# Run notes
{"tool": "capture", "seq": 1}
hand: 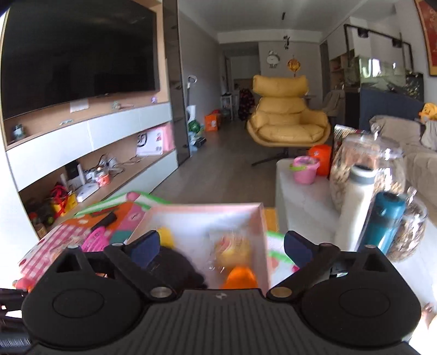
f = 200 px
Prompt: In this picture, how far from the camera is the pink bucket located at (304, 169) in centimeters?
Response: 75.5

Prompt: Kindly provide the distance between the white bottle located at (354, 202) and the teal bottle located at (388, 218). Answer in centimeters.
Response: 12.9

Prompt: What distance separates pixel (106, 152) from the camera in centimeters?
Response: 151.1

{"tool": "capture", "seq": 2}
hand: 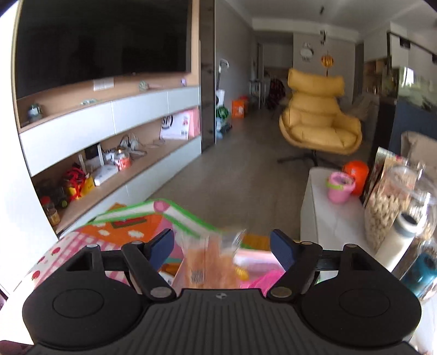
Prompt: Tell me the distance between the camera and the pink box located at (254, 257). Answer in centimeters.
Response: 29.1

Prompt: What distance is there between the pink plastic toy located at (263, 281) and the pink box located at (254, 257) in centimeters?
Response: 4.1

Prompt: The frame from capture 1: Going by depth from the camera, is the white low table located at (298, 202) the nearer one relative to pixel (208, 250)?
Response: Nope.

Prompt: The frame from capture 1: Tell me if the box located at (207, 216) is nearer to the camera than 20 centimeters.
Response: Nope.

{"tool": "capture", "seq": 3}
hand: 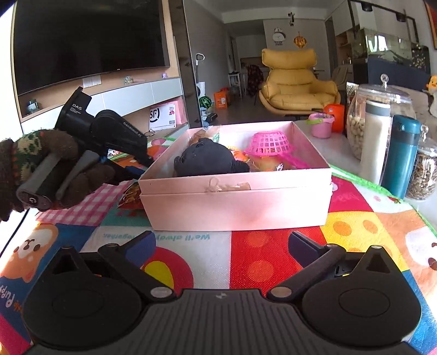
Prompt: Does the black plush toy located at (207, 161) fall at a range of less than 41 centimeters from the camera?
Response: Yep.

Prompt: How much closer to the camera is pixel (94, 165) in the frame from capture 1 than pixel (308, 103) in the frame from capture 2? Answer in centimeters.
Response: 41.3

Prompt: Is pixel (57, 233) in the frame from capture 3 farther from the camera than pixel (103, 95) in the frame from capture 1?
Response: Nope.

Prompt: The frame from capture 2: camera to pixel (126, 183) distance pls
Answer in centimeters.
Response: 118.7

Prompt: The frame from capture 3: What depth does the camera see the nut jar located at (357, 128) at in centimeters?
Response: 50.6

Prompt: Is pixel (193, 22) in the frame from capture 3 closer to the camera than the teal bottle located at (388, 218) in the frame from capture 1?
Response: Nope.

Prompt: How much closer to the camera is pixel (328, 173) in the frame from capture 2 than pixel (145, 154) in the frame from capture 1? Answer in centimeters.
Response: 98.8

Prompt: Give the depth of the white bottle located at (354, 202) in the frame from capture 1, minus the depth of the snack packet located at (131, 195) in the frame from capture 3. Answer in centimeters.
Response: 8.7

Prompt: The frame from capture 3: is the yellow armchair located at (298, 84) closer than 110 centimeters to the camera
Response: Nope.

